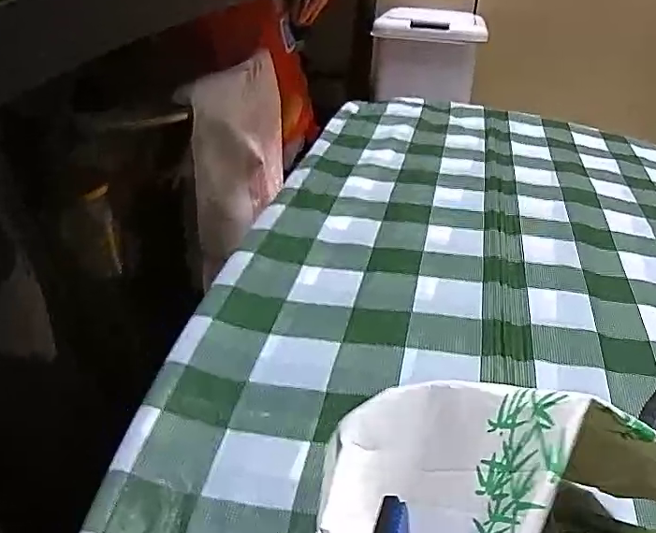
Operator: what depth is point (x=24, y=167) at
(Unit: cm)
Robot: About 42.7 cm
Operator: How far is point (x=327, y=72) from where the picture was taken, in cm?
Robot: About 116.7 cm
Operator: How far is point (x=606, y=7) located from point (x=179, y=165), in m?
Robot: About 0.945 m
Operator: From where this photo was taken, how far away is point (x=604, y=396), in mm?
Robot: About 213 mm
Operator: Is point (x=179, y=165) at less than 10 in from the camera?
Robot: Nope
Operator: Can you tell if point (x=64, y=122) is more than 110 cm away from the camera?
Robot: Nope
